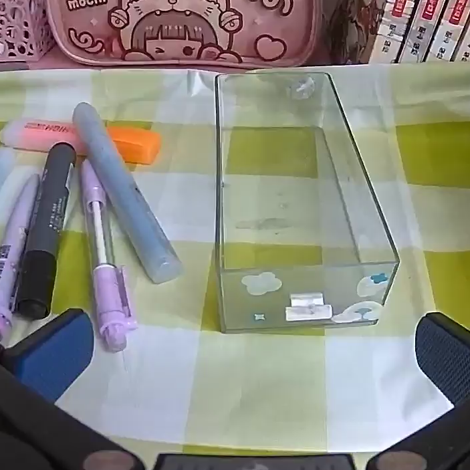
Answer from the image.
[request] Give me the width of the box at (x=304, y=241), please. [inches] Just the number.
[reply] 3.6
[request] Estimate the distance between the camera and the orange highlighter at (x=137, y=144). [inches] Just the number.
[reply] 12.0
[request] I'd like to know the distance between the orange highlighter at (x=137, y=144) and the box at (x=304, y=241). [inches] Just the number.
[reply] 4.8
[request] Compare the box at (x=304, y=241) with the lilac pen at (x=115, y=316): which one is closer to the camera?
[reply] lilac pen
